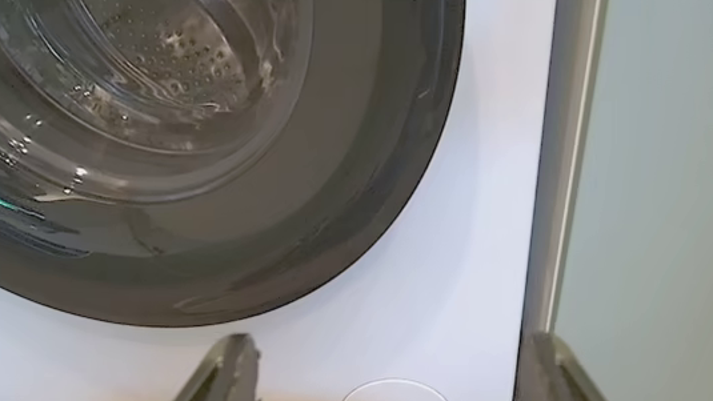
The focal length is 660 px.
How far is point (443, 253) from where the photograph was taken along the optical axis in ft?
1.74

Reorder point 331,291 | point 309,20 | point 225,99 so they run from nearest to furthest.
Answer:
point 309,20, point 225,99, point 331,291

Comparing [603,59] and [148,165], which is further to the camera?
[148,165]

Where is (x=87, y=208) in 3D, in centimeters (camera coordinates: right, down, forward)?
(-21.3, 0.7, 53.0)

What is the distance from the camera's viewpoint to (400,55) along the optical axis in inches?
16.62

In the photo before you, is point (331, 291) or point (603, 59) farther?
point (331, 291)

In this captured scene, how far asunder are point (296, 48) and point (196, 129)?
11.0cm

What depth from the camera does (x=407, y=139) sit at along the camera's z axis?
44.4 centimetres

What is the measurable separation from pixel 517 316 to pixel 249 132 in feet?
0.89

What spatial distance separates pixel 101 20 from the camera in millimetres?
488

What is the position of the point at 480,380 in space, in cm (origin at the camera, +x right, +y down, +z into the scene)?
(11.4, 16.6, 59.6)

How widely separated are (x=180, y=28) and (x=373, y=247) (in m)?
0.22

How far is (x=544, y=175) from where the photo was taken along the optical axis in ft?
1.65

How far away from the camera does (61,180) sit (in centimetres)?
53.2

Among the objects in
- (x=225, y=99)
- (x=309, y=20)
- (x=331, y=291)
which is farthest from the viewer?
(x=331, y=291)

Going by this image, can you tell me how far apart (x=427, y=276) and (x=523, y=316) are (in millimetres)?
102

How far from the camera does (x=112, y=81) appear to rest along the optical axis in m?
0.51

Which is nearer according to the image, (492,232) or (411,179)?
(411,179)

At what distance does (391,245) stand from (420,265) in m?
0.03

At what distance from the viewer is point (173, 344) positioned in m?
0.60

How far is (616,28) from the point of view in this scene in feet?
1.47

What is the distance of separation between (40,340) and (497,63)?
48.2 cm

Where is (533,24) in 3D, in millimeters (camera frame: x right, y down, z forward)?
(118, -117, 442)
